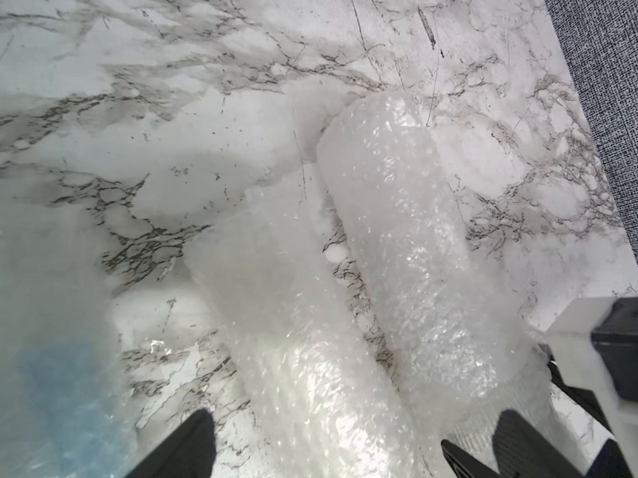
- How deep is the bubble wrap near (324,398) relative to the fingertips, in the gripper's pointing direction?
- approximately 53 mm
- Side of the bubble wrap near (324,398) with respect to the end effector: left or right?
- left
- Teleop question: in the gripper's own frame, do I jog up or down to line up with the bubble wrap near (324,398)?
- down
